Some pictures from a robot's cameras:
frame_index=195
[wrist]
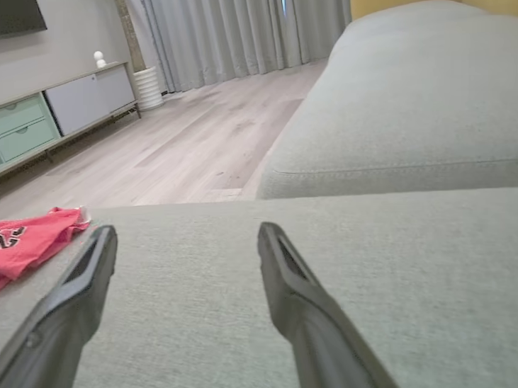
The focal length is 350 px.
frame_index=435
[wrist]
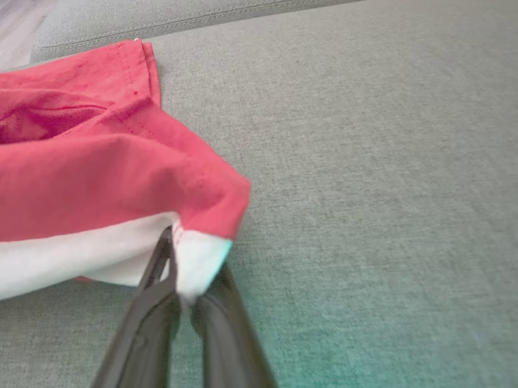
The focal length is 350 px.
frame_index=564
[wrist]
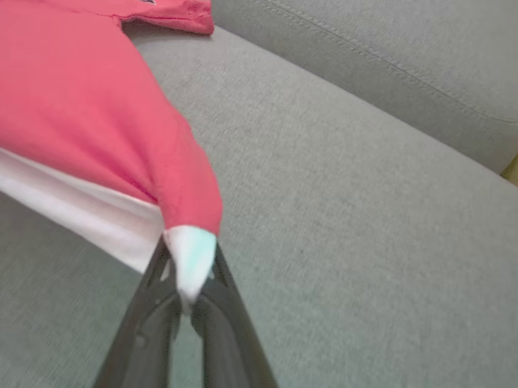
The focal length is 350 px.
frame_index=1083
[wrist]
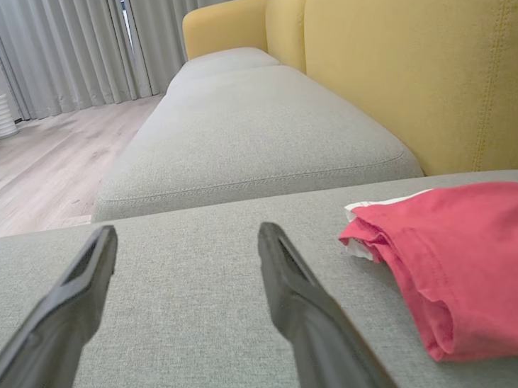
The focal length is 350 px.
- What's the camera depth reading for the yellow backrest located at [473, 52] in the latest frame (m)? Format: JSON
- {"result_m": 0.52}
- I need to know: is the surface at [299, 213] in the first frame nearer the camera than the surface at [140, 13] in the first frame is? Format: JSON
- {"result": true}
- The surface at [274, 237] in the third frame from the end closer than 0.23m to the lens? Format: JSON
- {"result": true}
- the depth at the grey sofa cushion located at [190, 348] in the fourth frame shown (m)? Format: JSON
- {"result_m": 0.22}
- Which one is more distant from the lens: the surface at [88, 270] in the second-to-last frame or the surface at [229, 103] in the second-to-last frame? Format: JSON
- {"result": "surface at [229, 103] in the second-to-last frame"}
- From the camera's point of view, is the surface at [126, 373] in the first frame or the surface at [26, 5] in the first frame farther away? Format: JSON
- {"result": "surface at [26, 5] in the first frame"}
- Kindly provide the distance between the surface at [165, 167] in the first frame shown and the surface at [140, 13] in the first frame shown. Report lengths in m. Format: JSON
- {"result_m": 2.68}
